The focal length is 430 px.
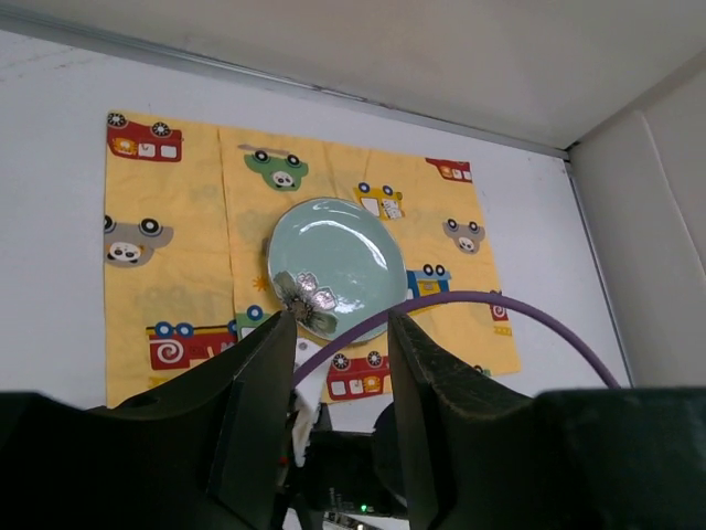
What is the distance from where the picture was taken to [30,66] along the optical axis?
475 mm

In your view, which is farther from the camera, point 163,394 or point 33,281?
point 33,281

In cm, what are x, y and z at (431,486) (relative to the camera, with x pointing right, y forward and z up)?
(1.2, 6.5, -3.3)

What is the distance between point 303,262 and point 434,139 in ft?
1.170

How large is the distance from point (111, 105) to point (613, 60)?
0.765 meters

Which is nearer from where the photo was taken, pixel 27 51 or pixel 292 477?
pixel 292 477

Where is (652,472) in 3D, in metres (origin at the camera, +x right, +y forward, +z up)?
(0.021, 0.030, -0.014)

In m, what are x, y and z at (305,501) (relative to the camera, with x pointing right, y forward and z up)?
(-0.033, 0.278, -0.149)

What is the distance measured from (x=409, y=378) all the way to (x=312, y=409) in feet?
0.629

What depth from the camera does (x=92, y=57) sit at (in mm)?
511

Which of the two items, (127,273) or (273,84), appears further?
(273,84)

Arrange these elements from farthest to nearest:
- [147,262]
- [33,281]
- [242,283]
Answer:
[242,283], [147,262], [33,281]

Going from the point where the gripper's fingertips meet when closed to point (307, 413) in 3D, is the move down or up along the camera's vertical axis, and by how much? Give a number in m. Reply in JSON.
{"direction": "down", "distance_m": 0.073}

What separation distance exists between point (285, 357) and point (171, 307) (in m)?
0.378

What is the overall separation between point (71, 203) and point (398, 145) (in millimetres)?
467

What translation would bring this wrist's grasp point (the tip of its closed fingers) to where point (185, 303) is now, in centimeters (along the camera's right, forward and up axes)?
(-18.0, 32.1, -1.8)

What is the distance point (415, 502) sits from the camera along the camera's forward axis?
0.084m

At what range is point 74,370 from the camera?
0.405m

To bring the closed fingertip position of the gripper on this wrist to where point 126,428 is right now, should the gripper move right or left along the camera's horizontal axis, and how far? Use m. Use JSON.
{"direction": "left", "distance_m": 0.018}

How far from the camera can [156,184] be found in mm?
496

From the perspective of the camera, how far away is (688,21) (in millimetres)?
660

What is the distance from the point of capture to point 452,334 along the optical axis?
629mm

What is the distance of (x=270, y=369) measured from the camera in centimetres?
10.8

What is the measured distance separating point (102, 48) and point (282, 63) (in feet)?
0.755

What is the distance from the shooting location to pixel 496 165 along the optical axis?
31.76 inches

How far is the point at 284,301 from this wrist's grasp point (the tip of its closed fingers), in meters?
0.361

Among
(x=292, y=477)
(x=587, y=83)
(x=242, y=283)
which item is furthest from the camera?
(x=587, y=83)
